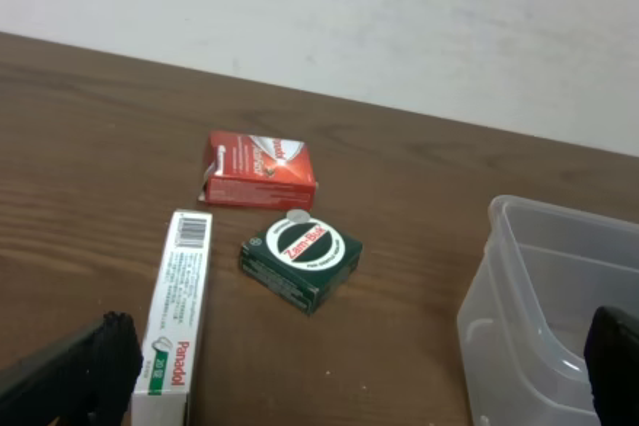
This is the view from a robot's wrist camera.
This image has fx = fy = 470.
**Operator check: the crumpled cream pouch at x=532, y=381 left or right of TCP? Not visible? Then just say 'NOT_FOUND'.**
NOT_FOUND

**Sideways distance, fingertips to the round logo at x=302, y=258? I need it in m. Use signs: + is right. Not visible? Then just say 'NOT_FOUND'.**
-0.033

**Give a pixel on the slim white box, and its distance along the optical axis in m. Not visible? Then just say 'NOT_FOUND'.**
x=178, y=319, 0.226 m

